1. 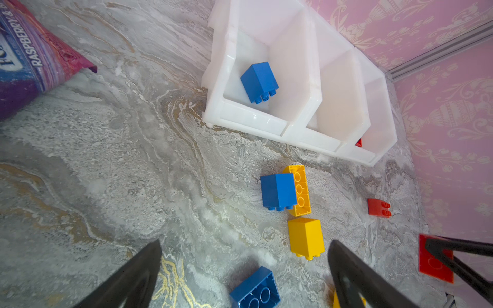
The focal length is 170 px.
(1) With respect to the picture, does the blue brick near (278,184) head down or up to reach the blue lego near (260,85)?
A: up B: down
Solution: A
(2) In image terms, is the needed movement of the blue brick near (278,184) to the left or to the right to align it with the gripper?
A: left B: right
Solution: A
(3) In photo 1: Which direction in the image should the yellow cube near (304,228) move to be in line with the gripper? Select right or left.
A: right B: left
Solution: B
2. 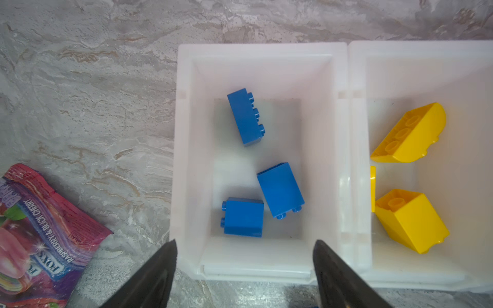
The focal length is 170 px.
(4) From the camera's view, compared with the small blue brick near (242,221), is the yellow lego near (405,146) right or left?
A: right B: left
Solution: A
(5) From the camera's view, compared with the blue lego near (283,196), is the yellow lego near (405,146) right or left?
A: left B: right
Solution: B
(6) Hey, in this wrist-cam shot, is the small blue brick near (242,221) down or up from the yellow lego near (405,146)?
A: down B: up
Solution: A
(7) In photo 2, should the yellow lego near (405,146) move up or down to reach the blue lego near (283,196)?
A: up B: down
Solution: B
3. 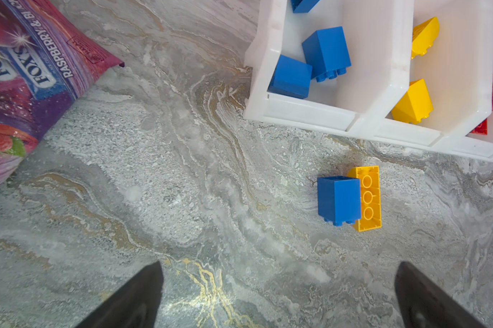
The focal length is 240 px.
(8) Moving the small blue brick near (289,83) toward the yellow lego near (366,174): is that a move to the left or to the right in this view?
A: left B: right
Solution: B
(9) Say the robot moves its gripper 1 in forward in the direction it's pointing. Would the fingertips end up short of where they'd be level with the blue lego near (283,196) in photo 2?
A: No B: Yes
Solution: B
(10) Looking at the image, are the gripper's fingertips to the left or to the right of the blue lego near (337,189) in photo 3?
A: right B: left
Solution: B
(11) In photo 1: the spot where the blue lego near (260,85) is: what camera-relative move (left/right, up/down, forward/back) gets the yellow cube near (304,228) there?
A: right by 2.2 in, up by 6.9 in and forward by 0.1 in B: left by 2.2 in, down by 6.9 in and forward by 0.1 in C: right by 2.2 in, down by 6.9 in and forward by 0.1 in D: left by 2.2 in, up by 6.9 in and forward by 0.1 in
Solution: D
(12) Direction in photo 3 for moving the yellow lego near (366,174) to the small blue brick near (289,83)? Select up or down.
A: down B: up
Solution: B
